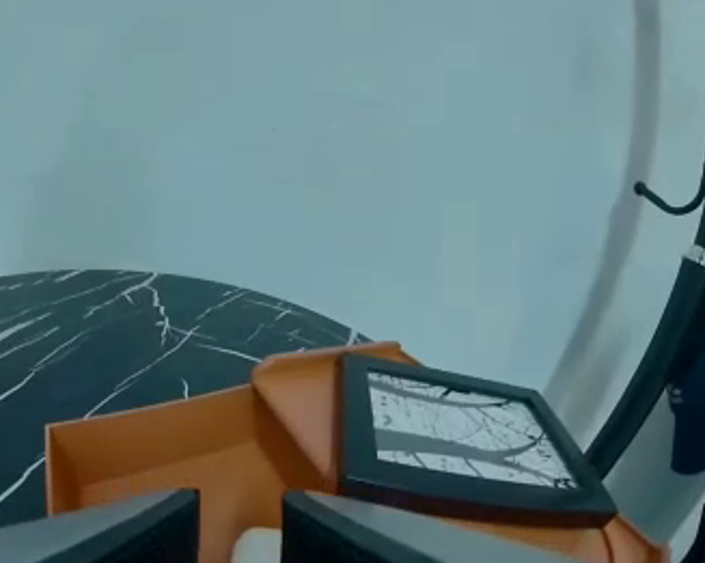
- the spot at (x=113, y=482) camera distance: 14 cm
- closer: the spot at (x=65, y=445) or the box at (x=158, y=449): The spot at (x=65, y=445)
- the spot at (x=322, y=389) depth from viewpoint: 20 cm
